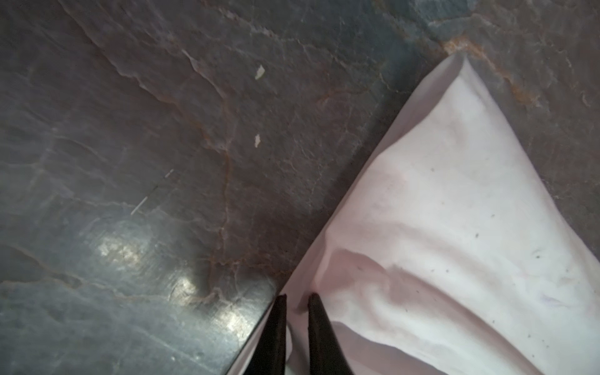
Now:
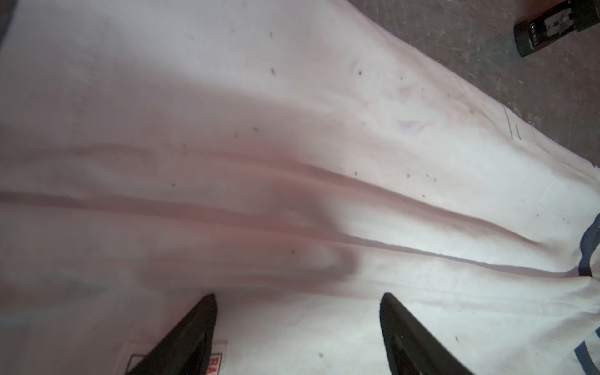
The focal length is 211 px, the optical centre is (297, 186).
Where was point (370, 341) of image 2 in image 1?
out of view
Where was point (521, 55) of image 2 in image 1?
out of view
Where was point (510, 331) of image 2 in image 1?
out of view
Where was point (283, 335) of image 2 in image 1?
out of view
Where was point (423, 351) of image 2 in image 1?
on the gripper
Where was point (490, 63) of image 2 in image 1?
out of view
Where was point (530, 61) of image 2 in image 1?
out of view
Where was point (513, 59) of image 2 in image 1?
out of view
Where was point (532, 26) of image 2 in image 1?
out of view
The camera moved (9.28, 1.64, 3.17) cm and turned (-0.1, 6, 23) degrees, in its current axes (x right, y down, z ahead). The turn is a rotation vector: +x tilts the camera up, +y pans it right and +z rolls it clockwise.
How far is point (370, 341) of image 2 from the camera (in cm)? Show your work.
Same point in image 1: out of view, so can't triangulate
Depth: about 12.7 cm
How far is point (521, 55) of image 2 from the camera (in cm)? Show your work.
Same point in image 1: out of view, so can't triangulate
Depth: about 20.0 cm
